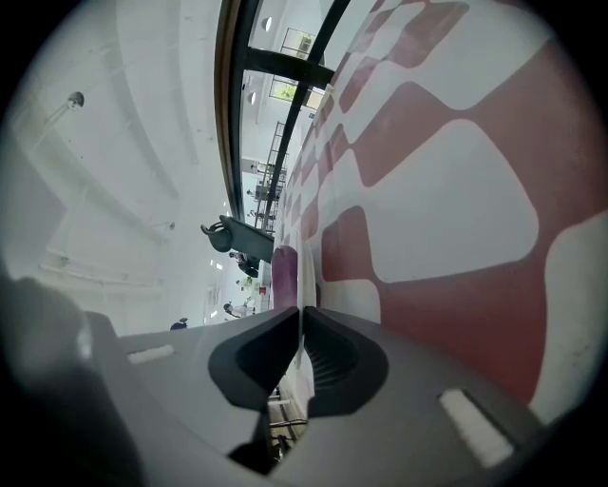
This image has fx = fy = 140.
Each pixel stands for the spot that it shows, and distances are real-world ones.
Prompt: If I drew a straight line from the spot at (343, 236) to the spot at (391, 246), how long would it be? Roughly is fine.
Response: 6 cm

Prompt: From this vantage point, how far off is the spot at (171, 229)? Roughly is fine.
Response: 309 cm

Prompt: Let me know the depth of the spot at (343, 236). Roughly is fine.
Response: 14 cm

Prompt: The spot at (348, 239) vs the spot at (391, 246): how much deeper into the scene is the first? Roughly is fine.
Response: 5 cm

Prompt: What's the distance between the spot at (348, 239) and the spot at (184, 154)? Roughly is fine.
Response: 498 cm

